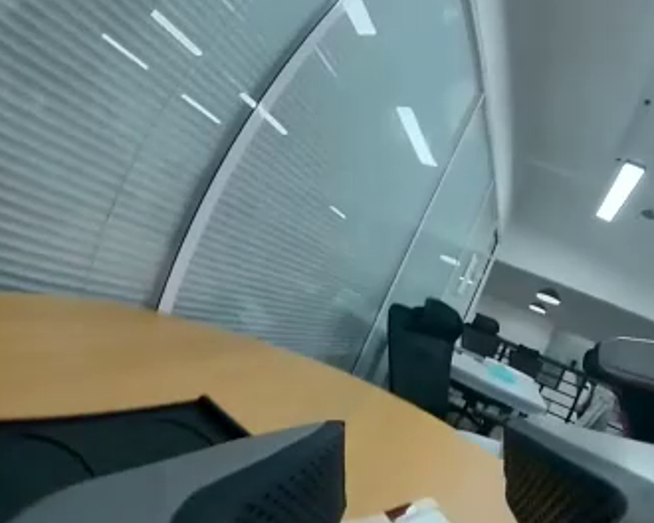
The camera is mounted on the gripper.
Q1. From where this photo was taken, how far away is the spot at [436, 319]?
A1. approx. 1310 millimetres

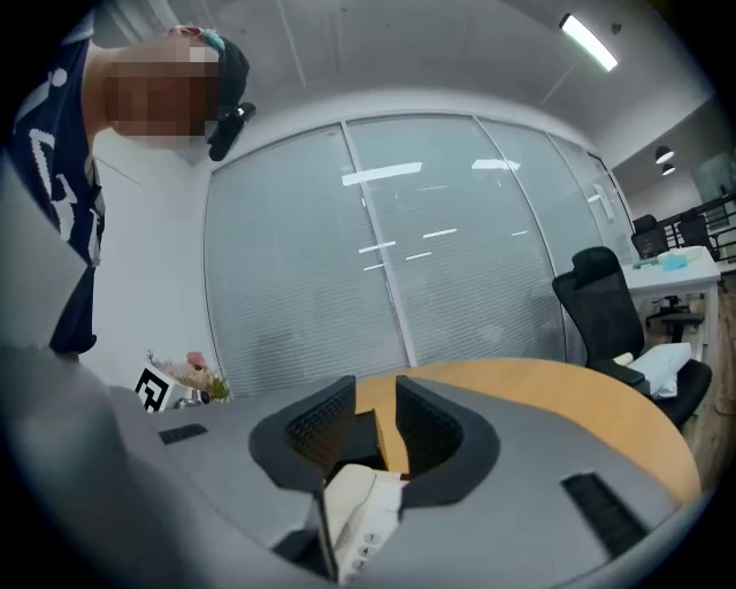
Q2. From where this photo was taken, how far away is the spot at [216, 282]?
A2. approx. 851 millimetres

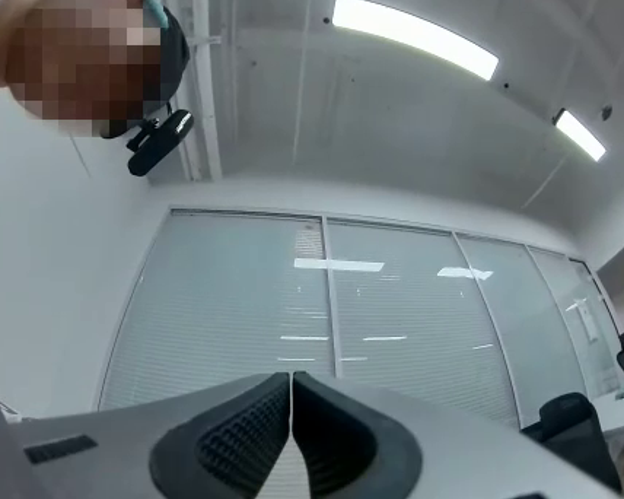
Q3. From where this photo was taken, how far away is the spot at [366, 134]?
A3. approx. 2283 millimetres

